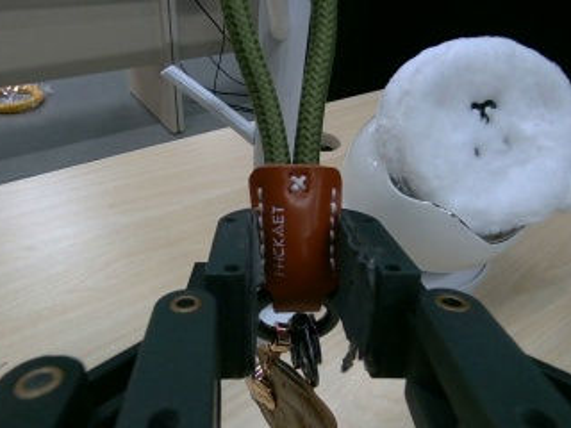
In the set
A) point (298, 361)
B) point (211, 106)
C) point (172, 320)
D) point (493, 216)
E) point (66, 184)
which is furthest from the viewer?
point (66, 184)

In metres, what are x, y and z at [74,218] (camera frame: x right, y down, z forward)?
(-0.181, 0.004, 0.321)

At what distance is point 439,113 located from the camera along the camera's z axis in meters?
0.242

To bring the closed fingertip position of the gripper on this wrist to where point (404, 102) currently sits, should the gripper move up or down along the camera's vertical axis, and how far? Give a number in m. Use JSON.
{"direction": "up", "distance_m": 0.075}

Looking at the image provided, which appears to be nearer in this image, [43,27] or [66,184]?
[66,184]

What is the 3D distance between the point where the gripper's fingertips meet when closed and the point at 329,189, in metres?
0.026

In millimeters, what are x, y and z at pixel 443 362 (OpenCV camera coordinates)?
(24, 23, 60)

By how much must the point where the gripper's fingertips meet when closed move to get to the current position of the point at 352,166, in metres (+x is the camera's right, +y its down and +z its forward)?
(0.043, -0.041, 0.164)

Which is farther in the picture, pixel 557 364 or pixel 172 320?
pixel 557 364

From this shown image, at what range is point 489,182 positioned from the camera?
25.0 cm

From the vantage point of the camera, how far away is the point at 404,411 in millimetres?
231

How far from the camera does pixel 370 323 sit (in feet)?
0.247

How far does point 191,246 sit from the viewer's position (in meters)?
0.311

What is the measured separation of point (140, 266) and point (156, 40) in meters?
1.356

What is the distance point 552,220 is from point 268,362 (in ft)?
1.358

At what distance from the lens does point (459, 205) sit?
0.240 metres

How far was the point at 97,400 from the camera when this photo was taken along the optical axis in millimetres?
61

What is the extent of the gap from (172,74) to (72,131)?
1.764m

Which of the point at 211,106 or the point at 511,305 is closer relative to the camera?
the point at 211,106

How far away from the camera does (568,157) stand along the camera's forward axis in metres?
0.261

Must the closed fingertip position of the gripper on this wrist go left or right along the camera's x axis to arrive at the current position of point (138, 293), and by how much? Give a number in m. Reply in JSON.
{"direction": "left", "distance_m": 0.108}

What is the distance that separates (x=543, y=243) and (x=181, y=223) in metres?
0.333

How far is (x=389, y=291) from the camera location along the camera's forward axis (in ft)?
0.239

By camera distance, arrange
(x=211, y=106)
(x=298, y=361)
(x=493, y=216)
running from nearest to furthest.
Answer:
(x=298, y=361)
(x=211, y=106)
(x=493, y=216)

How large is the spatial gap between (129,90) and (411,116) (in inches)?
82.67

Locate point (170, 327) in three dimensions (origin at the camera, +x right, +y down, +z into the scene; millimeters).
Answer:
(-18, 18, 61)

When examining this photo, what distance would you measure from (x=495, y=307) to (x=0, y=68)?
1.458 m
